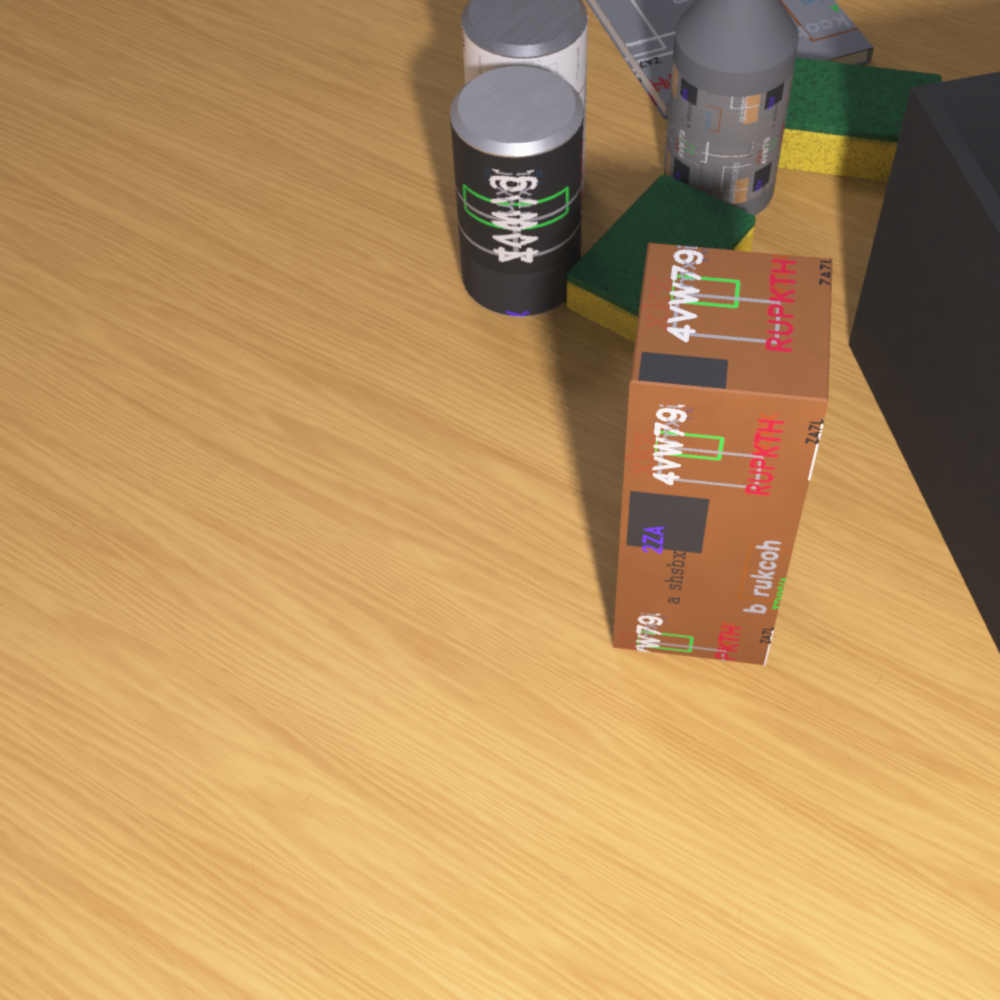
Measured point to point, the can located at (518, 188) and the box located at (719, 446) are 231 mm apart.
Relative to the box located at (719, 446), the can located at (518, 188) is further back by 174 mm.
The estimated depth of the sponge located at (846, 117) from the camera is 833 mm.
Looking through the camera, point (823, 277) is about 549 mm away.
